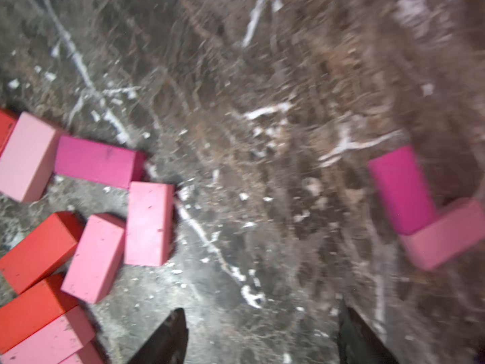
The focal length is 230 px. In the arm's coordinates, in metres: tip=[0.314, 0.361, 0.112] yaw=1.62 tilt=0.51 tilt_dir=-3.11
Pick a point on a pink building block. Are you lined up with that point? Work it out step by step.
Pink building block: at (100, 248)
Where the gripper would land: (260, 259)
Offset right in the image ≈ -0.125 m
Offset up in the image ≈ 0.011 m
Image right, in the arm's axes = (cos(yaw), sin(yaw)) = (cos(1.62), sin(1.62)) = (-0.049, 0.999)
Image up, in the arm's axes = (-sin(yaw), cos(yaw)) = (-0.999, -0.049)
Move = offset right × image right + offset up × image up = -0.125 × (-0.049, 0.999) + 0.011 × (-0.999, -0.049) = (-0.005, -0.125) m
Target = tip + move = (0.314, 0.361) + (-0.005, -0.125) = (0.309, 0.236) m
Distance to move = √((-0.005)² + (-0.125)²) = 0.125 m
Lined up (within 0.02 m)? 0.125 ≥ 0.02, so no
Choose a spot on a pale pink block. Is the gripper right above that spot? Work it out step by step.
Pale pink block: at (69, 332)
Where the gripper would land: (260, 259)
Offset right in the image ≈ -0.150 m
Offset up in the image ≈ -0.051 m
Image right, in the arm's axes = (cos(yaw), sin(yaw)) = (cos(1.62), sin(1.62)) = (-0.049, 0.999)
Image up, in the arm's axes = (-sin(yaw), cos(yaw)) = (-0.999, -0.049)
Move = offset right × image right + offset up × image up = -0.150 × (-0.049, 0.999) + (-0.051) × (-0.999, -0.049) = (0.058, -0.147) m
Target = tip + move = (0.314, 0.361) + (0.058, -0.147) = (0.372, 0.214) m
Distance to move = √(0.058² + (-0.147)²) = 0.158 m
Lined up (within 0.02 m)? 0.158 ≥ 0.02, so no
